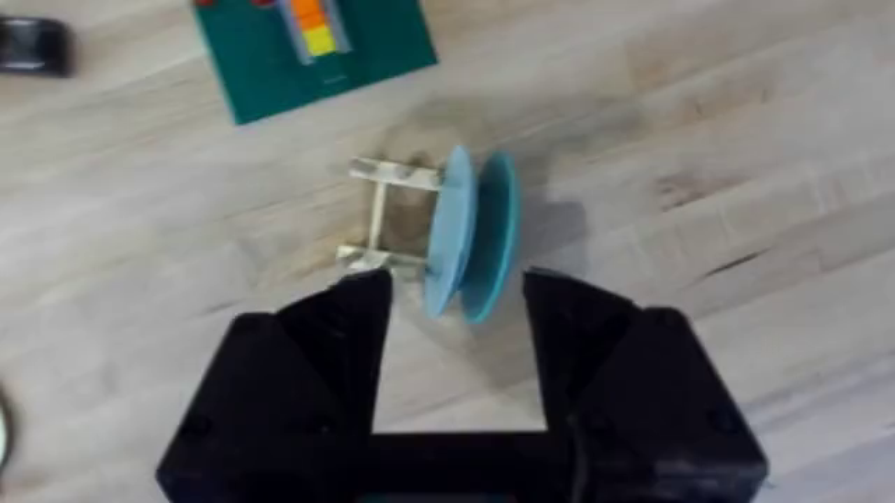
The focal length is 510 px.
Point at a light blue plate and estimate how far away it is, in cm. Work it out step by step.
Location: (457, 196)
Opposite edges: (436, 316), (467, 151)
Size in pixels = √((467 - 436)² + (316 - 151)²) = 168 px
Physical size ≈ 10.0 cm
Distance from the camera = focal length × physical size / size in pixels = 510 × 10.0 / 168 = 30.4 cm
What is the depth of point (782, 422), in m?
0.42
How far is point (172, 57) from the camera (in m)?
0.38
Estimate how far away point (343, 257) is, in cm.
38.3
